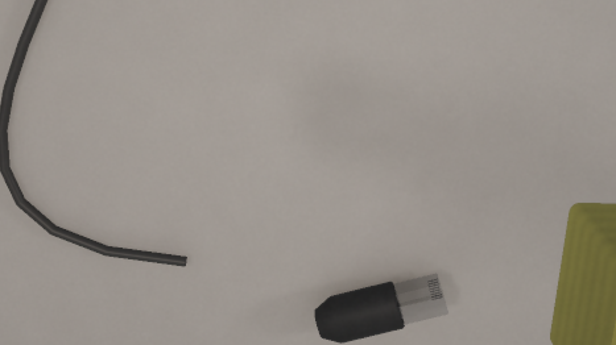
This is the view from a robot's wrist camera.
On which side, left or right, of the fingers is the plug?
right

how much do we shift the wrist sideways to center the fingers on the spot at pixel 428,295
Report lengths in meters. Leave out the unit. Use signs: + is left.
-0.048

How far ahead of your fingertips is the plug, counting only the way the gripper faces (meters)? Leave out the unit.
0.107

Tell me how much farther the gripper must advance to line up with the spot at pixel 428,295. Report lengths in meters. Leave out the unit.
0.110

